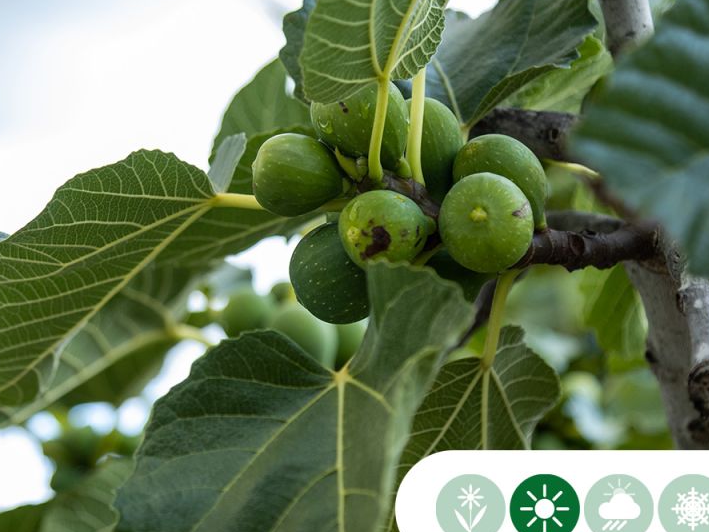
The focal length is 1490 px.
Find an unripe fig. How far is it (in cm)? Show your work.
Position in the image: (328, 278)
Opposite edges: (307, 234), (349, 322)
Size in the image = √((349 − 307)² + (322 − 234)²) = 98 px
True size ≈ 3.7 cm
Depth = focal length × true size / size in the image = 1490 × 3.7 / 98 = 56.3 cm
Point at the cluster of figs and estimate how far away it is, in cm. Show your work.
Position in the image: (390, 219)
Opposite edges: (256, 197), (544, 201)
Size in the image = √((544 − 256)² + (201 − 197)²) = 288 px
True size ≈ 11.0 cm
Depth = focal length × true size / size in the image = 1490 × 11.0 / 288 = 56.9 cm
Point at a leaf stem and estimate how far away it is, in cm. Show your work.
Position in the image: (416, 126)
Opposite edges: (415, 180), (421, 69)
Size in the image = √((421 − 415)² + (180 − 69)²) = 111 px
True size ≈ 4.4 cm
Depth = focal length × true size / size in the image = 1490 × 4.4 / 111 = 59.1 cm
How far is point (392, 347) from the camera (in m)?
0.505
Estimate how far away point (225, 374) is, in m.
0.565
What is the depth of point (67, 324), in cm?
68.7
